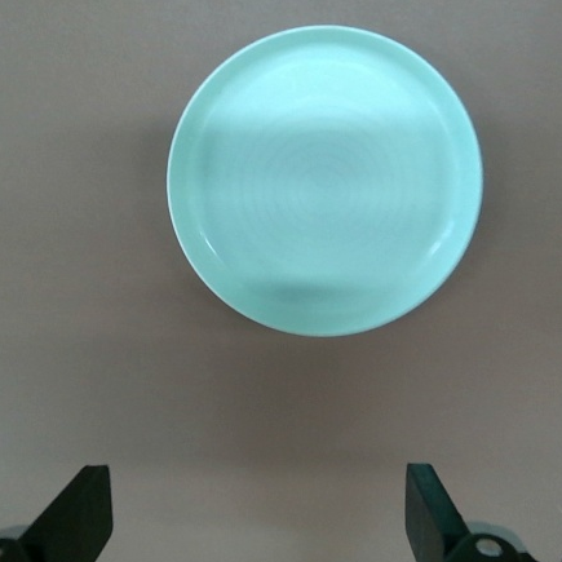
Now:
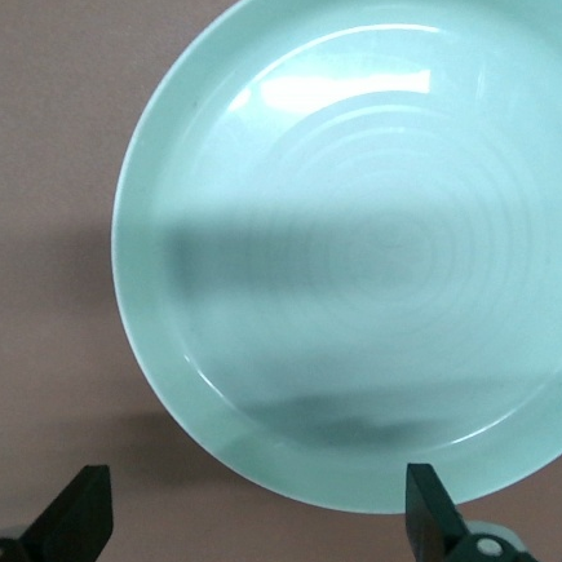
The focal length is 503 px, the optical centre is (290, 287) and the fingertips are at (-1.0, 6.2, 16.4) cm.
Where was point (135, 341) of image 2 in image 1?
[172, 213]
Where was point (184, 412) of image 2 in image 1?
[198, 266]
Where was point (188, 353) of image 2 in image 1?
[201, 227]
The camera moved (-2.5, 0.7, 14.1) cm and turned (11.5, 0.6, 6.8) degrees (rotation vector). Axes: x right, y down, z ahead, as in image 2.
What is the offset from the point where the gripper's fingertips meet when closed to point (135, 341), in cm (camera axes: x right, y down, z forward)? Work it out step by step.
Same point in image 1: (172, 213)
Lens distortion: small
With the camera's turn undone = (172, 213) rotated by (-11.5, -0.6, -6.8) degrees = (165, 329)
Shift in x = 165 - 135 = 30 px
Pixels from centre = 165 - 290 = -125 px
Depth = (focal length * move right - pixels from centre * move ahead) / shift = (503 * (-2.5) - (-125) * 14.1) / 30 = (-1257.5 - (-1762.5)) / 30 = 505 / 30 = 16.8 cm
Right of the camera = (x - centre x) * depth / focal length = (135 - 290) * 16.8 / 503 = -5.2 cm
Down from the camera = (y - centre y) * depth / focal length = (341 - 287) * 16.8 / 503 = 1.8 cm
Offset = (right, down, depth) - fingertips = (-5.2, 1.8, 16.8) - (-1.0, 6.2, 16.4) = (-4.2, -4.4, 0.4) cm
Is that point where the fingertips would close? no
